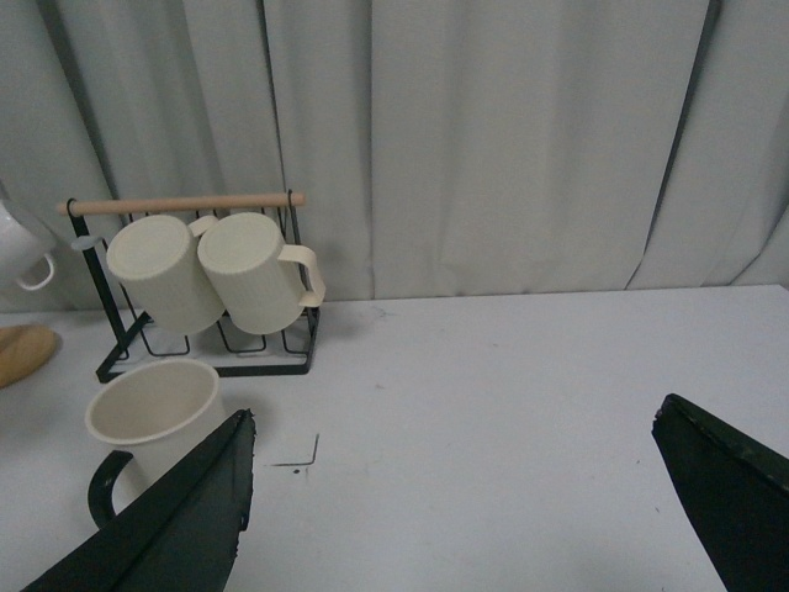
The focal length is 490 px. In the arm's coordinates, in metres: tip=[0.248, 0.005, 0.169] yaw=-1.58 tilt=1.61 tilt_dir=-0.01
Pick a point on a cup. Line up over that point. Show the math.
Cup: at (153, 412)
Going straight down, the gripper lands: below the picture
Gap right in the picture ≈ -0.218 m
Gap up in the picture ≈ 0.241 m
Picture right, in the arm's axes = (cos(yaw), sin(yaw)) = (cos(-1.58), sin(-1.58)) = (-0.009, -1.000)
Picture up, in the arm's axes = (-sin(yaw), cos(yaw)) = (1.000, -0.009)
Move = gap right × picture right + gap up × picture up = -0.218 × (-0.009, -1.000) + 0.241 × (1.000, -0.009) = (0.243, 0.216) m
New position = tip + move = (0.248, 0.005) + (0.243, 0.216) = (0.491, 0.221) m
Length of the move = √(0.243² + 0.216²) = 0.325 m
Lined up before moving (within 0.02 m)? 0.325 ≥ 0.02, so no
